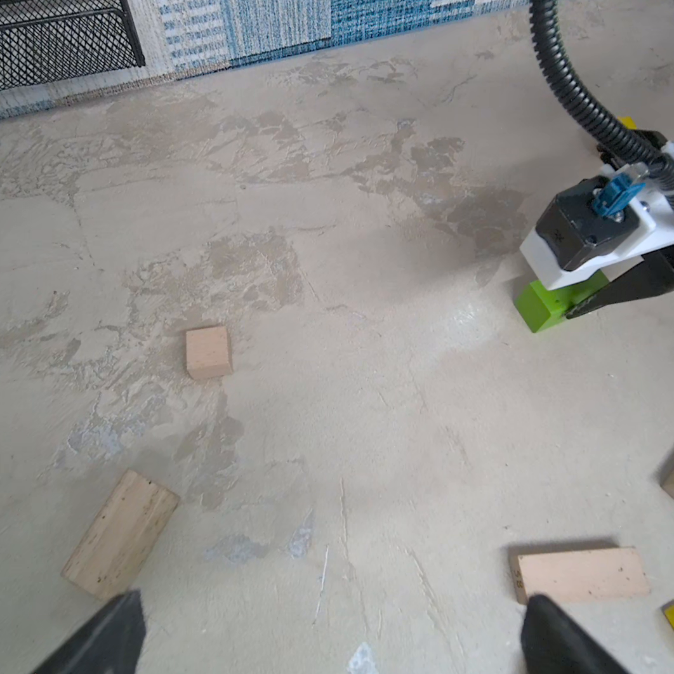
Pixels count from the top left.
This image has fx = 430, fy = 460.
(1) In a vertically flipped version of this photo, is the tan cube at (211, 339) on the left or right?
Solution: left
(2) Where would you grab the tan cube at (211, 339), its left or right side, to pull it out toward the nearest side edge of the image?
Solution: left
